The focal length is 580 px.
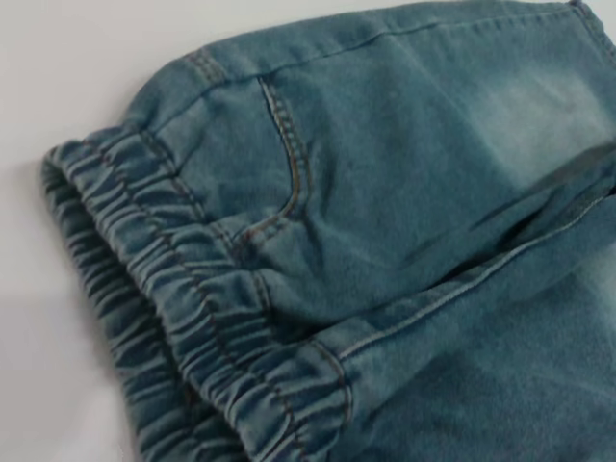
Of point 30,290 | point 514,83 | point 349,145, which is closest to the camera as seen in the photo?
point 30,290

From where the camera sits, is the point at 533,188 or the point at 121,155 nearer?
the point at 121,155

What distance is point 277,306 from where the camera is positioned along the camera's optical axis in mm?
227

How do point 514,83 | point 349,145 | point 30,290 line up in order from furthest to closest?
point 514,83 → point 349,145 → point 30,290

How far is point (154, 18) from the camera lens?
30.4 cm

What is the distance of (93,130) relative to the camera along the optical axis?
0.26 metres

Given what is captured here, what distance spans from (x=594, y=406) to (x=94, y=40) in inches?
11.92

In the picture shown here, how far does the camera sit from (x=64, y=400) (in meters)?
0.20

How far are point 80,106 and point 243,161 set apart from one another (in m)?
0.07

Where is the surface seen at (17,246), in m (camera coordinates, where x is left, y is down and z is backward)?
(0.105, 0.005, -0.220)

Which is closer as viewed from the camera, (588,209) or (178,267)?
(178,267)

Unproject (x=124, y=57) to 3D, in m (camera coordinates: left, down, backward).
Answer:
(0.085, -0.085, -0.283)

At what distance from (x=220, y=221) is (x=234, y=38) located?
0.376 feet

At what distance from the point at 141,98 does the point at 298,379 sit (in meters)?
0.14

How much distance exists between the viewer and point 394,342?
0.23m

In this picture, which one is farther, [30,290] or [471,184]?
[471,184]

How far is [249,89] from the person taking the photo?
0.29 meters

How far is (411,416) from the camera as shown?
0.25 metres

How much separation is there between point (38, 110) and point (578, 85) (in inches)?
15.23

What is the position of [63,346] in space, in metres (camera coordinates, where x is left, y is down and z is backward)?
(0.085, 0.040, -0.210)

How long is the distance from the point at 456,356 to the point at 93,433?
0.16 meters

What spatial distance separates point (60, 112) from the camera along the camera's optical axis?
25.4 centimetres

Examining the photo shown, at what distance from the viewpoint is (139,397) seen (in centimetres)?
20.7
